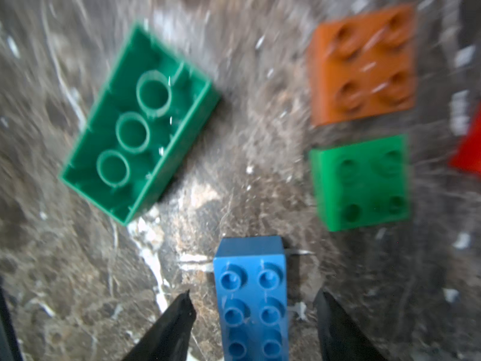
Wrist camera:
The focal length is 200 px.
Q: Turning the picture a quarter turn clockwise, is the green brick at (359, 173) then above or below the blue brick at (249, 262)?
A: Below.
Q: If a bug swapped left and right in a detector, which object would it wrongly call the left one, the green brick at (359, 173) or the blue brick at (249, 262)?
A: The green brick.
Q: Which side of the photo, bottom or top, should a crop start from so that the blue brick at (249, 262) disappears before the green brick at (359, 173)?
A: Bottom.
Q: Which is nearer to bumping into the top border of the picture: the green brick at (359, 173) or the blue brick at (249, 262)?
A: The green brick.
